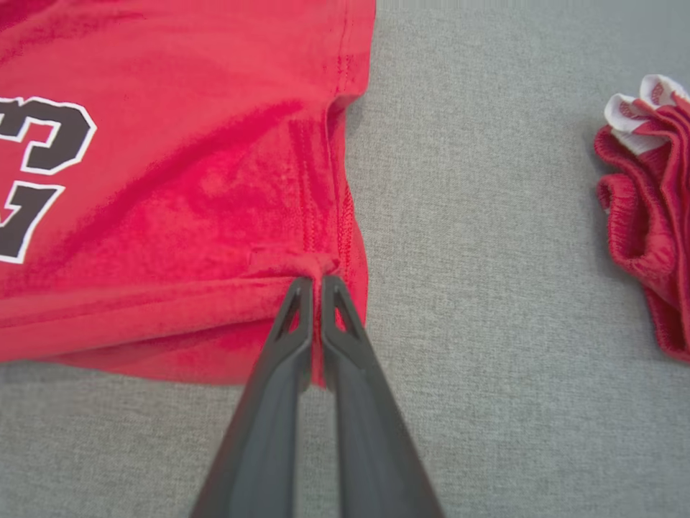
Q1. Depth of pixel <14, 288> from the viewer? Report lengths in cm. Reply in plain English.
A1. The depth is 14.1 cm.

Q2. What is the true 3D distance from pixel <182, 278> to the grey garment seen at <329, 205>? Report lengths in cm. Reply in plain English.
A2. I don't see any grey garment in this image.

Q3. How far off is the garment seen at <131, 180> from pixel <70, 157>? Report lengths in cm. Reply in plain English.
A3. I get 4.0 cm.

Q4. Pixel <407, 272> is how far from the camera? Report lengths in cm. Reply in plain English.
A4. Around 18.5 cm.

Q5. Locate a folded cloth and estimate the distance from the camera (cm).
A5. <685, 223>, 18.3 cm

